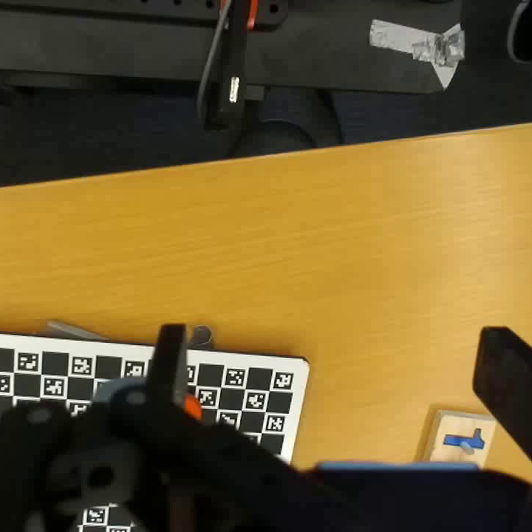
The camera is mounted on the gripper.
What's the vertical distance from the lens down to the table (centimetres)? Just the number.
42
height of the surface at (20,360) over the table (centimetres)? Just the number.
2
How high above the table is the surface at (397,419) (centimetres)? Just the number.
0
